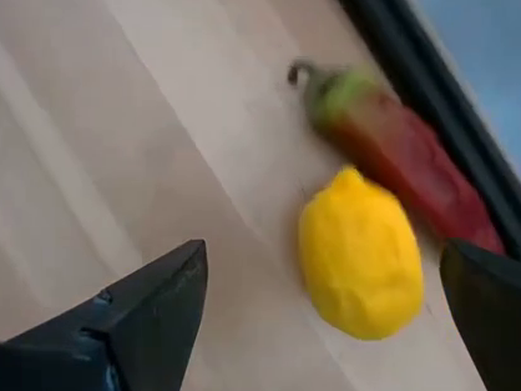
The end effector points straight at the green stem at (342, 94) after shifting 0.01 m right and 0.03 m up.
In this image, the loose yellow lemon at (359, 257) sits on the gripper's right.
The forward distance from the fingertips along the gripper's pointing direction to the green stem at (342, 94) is 0.08 m.
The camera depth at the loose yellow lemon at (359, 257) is 0.15 m.
